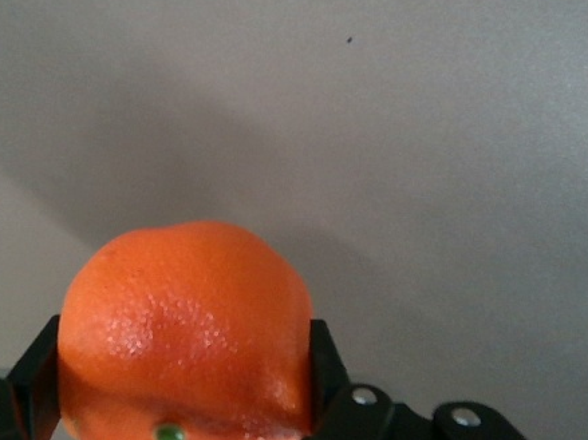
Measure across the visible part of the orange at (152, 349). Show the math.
True size ≈ 6.4 cm
Edge pixels: (58, 349), (308, 349)
Size in the image = 308 − 58 = 250 px
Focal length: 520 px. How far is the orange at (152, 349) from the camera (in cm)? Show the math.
Depth = focal length × true size ÷ size in the image = 520 × 6.4 ÷ 250 = 13.3 cm
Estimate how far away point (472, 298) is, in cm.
21.4
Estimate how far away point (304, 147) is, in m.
0.21
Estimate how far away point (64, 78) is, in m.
0.22
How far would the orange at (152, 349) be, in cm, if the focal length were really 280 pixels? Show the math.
Depth = focal length × true size ÷ size in the image = 280 × 6.4 ÷ 250 = 7.2 cm
